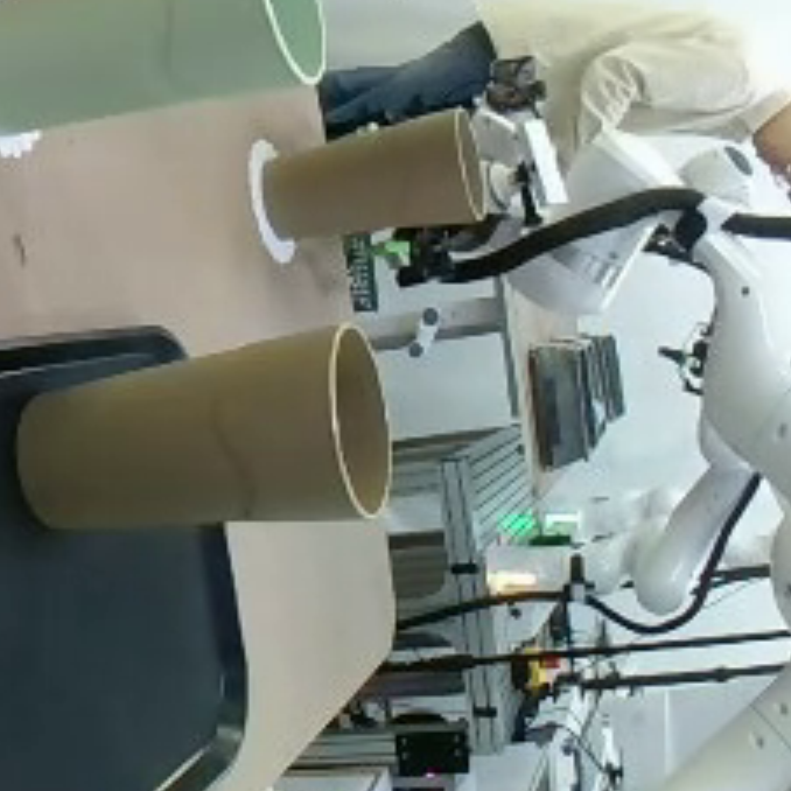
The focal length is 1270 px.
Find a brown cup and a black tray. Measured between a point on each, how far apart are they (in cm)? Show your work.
Brown cup: pixel (264, 432), depth ≈ 52.0 cm
Black tray: pixel (54, 673), depth ≈ 59.4 cm
Gap in the image plane ≈ 14.5 cm
Depth gap = 59.4 − 52.0 = 7.4 cm
Straight-line distance = √(gap in the image plane² + depth gap²) = √(14.5² + 7.4²) = 16.3 cm
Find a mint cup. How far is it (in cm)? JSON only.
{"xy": [194, 12], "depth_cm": 50.0}
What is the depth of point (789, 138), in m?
2.164
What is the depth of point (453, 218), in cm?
89.0
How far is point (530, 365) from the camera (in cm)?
233.5
